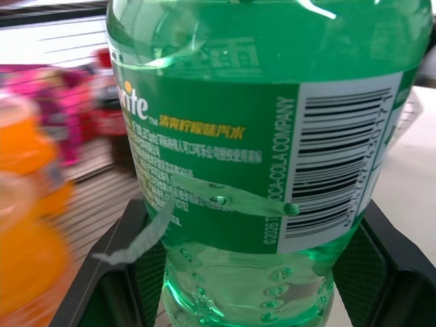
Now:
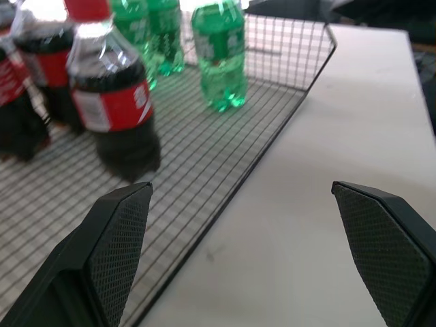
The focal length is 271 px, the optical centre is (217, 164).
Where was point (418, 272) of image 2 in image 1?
on the gripper
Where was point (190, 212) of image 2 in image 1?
hidden
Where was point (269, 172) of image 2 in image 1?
hidden
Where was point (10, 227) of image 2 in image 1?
hidden
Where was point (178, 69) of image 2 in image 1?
hidden
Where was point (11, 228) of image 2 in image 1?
hidden
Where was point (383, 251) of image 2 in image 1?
on the gripper
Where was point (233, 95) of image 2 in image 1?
hidden
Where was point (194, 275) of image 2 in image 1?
hidden
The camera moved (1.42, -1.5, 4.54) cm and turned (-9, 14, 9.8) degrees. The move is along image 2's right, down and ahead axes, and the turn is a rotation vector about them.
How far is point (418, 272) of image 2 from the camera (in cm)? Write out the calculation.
Same point in image 1: it moves with the camera, so can't triangulate
Estimated depth ≈ 6.0 cm
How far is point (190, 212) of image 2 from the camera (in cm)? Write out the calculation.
Same point in image 1: hidden, so can't triangulate
Estimated depth ≈ 23.7 cm
